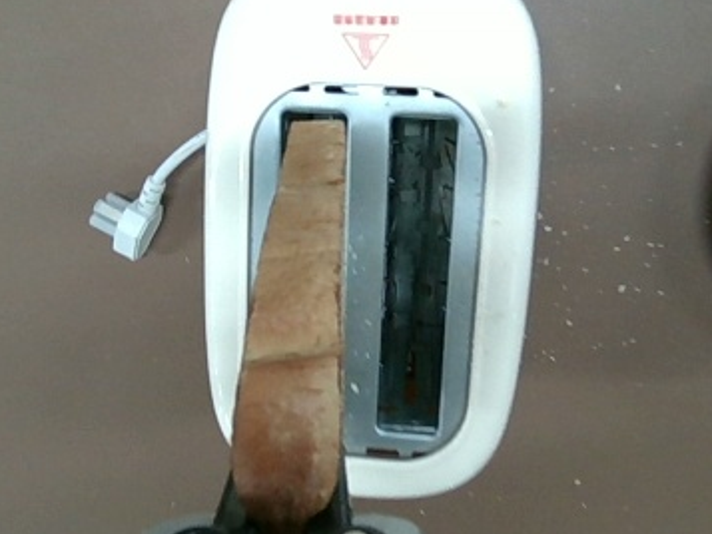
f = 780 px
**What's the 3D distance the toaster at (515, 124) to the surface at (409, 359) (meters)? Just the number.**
0.107

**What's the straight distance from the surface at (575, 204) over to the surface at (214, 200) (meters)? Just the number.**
0.235

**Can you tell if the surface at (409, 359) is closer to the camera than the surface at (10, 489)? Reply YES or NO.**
YES

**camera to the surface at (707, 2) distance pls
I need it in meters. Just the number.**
0.408

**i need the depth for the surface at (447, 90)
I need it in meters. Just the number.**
0.277

